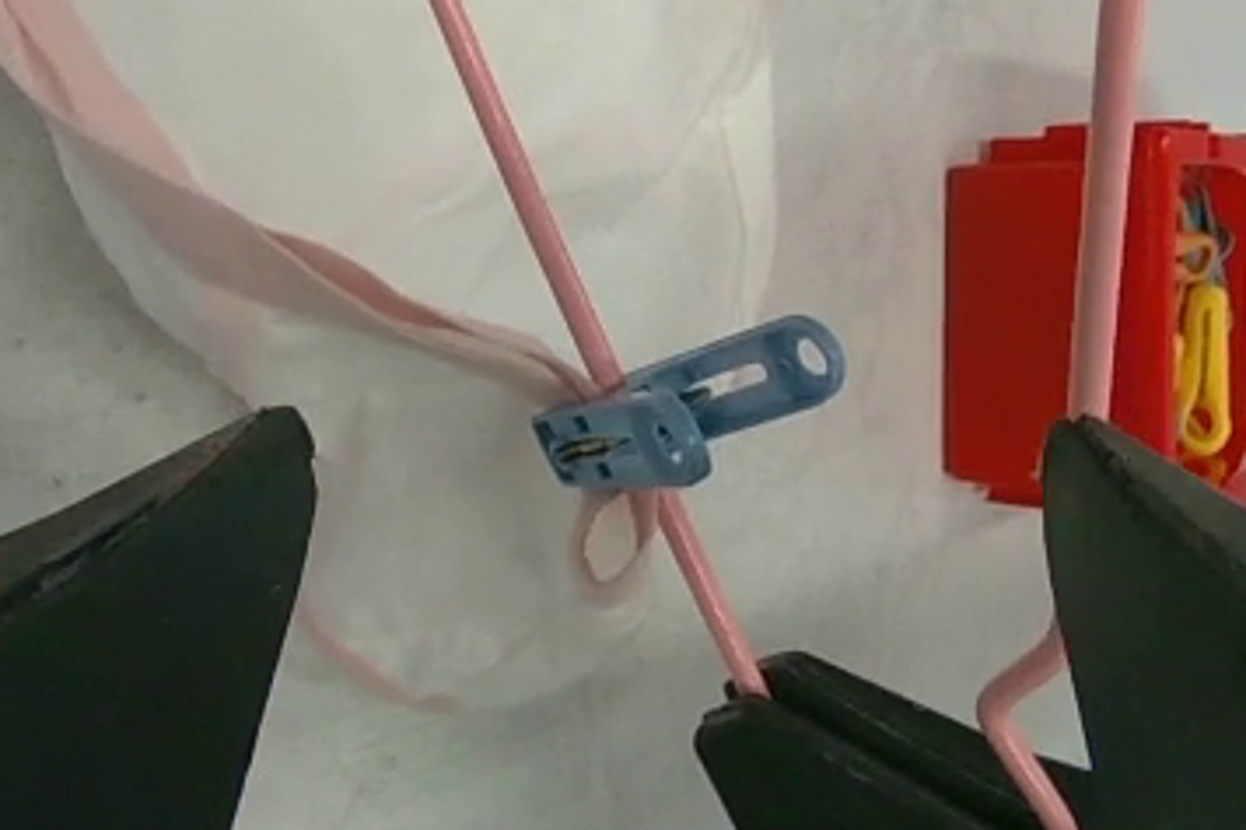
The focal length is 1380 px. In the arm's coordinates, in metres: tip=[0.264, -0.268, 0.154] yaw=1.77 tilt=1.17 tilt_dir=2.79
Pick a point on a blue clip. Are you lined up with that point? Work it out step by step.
Blue clip: at (638, 439)
Going straight down, the gripper lands at: (94, 384)
Gap right in the image ≈ 0.024 m
Gap up in the image ≈ -0.004 m
Image right, in the arm's axes = (cos(yaw), sin(yaw)) = (cos(1.77), sin(1.77)) = (-0.198, 0.980)
Image up, in the arm's axes = (-sin(yaw), cos(yaw)) = (-0.980, -0.198)
Move = gap right · image right + gap up · image up = 0.024 · (-0.198, 0.980) + (-0.004) · (-0.980, -0.198) = (-0.001, 0.024) m
New position = tip + move = (0.264, -0.268) + (-0.001, 0.024) = (0.263, -0.244) m
Length of the move = √((-0.001)² + 0.024²) = 0.024 m
Lined up (within 0.02 m)? 0.024 ≥ 0.02, so no
